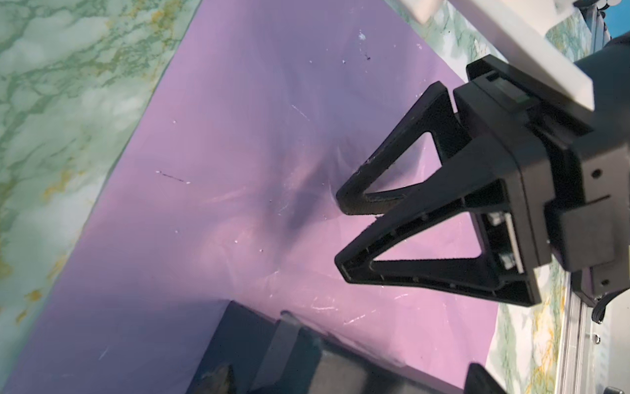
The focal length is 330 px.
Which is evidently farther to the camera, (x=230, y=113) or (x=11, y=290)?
(x=230, y=113)

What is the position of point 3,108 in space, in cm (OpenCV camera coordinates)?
(-10.3, -2.8, 12.1)

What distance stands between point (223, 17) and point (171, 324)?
13.1cm

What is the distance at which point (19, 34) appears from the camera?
12.5 centimetres

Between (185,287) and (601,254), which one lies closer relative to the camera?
(601,254)

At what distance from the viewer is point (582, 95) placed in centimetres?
10.0

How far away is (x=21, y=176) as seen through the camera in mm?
122

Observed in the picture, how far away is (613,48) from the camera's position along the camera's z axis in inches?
4.88

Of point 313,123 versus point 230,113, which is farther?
point 313,123

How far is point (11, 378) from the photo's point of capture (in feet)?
0.382

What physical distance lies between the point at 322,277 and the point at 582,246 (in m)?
0.116

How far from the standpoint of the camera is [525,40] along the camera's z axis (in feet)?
0.312

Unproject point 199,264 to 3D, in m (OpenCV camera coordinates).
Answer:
(-0.048, 0.027, 0.148)

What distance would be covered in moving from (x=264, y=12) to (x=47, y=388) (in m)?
0.171

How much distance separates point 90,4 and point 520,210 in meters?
0.173

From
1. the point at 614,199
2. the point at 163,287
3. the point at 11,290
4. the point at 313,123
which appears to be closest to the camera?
the point at 614,199

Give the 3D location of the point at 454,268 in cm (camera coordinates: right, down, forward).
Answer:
(6.0, 2.8, 13.6)

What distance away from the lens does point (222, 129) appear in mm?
158

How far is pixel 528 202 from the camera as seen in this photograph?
101 millimetres

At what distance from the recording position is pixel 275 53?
0.575 ft

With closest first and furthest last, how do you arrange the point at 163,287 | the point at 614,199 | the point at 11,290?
1. the point at 614,199
2. the point at 11,290
3. the point at 163,287

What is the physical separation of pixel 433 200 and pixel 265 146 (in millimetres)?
88

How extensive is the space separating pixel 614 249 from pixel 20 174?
0.201 metres
